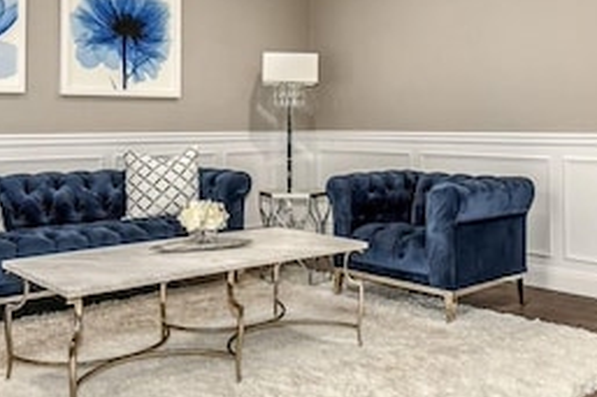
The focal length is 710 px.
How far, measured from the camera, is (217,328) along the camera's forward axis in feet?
11.1

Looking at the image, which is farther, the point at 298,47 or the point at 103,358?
the point at 298,47

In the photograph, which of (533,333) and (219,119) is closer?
(533,333)

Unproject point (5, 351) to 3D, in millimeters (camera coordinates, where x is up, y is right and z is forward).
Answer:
(-695, -1339, 3242)

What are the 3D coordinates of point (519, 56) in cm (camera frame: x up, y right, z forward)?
(95, 146, 474)

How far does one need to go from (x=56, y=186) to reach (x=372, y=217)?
197 centimetres

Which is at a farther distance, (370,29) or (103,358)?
(370,29)

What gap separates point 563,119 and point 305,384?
2.66m

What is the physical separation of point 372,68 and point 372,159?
0.73m

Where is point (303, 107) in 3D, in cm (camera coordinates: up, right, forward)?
(79, 3, 615)

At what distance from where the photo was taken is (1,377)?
293 centimetres

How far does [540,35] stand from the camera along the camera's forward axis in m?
4.62

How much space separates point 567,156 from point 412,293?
1318mm

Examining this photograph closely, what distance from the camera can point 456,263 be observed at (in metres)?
3.80

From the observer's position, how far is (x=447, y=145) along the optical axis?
204 inches

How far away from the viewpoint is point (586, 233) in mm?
4454

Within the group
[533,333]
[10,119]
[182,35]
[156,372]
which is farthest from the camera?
[182,35]

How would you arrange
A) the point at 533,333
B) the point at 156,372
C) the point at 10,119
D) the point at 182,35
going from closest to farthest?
the point at 156,372, the point at 533,333, the point at 10,119, the point at 182,35

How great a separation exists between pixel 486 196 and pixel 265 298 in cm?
140

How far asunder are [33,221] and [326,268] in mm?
2044

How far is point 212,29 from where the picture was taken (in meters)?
5.49

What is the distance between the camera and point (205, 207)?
10.5ft

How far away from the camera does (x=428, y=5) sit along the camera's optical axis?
206 inches
